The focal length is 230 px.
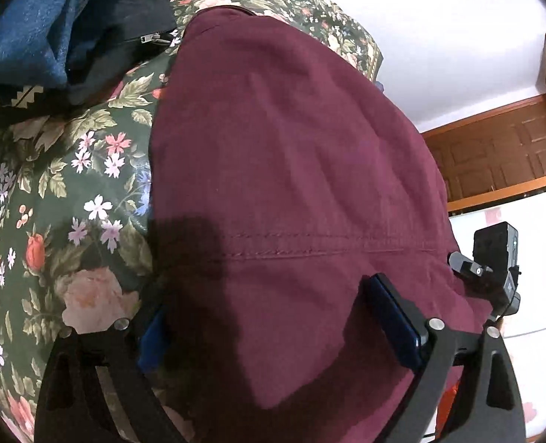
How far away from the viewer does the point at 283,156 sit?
10.9 centimetres

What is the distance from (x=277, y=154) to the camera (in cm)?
10.9

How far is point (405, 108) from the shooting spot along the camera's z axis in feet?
5.171

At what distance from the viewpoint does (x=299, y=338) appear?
0.088 meters

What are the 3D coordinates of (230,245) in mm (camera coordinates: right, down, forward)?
(-18, 10, 95)

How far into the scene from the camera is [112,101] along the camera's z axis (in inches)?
4.23

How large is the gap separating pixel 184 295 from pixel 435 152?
7.313 ft

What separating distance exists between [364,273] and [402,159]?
0.095 m

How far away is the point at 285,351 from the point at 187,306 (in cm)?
4.5

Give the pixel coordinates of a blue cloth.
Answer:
(25, 34)

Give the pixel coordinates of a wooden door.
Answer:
[502,152]

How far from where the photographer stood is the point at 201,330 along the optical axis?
84mm

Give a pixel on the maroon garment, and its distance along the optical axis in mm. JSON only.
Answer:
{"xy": [289, 167], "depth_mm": 109}

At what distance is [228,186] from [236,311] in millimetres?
53

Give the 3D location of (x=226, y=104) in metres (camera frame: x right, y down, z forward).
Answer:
(-0.025, -0.062, 0.110)

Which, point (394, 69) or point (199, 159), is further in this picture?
point (394, 69)

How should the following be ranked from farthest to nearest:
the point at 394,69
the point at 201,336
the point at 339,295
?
the point at 394,69
the point at 339,295
the point at 201,336

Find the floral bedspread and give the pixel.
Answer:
(67, 181)

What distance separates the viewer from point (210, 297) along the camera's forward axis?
0.087 m

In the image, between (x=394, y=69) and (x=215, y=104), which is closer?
(x=215, y=104)

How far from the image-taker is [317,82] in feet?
0.414
